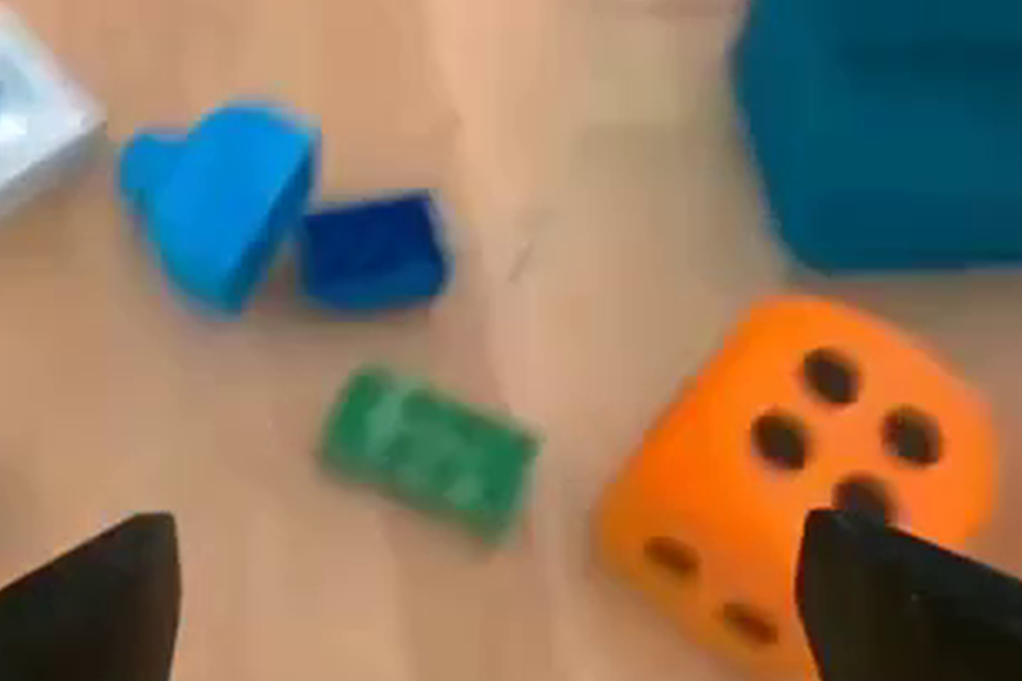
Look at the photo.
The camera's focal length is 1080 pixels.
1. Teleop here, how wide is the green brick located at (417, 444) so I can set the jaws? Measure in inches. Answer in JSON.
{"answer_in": 1.4}
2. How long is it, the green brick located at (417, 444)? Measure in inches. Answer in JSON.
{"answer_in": 2.5}
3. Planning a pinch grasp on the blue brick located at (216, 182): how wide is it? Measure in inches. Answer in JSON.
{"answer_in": 2.4}
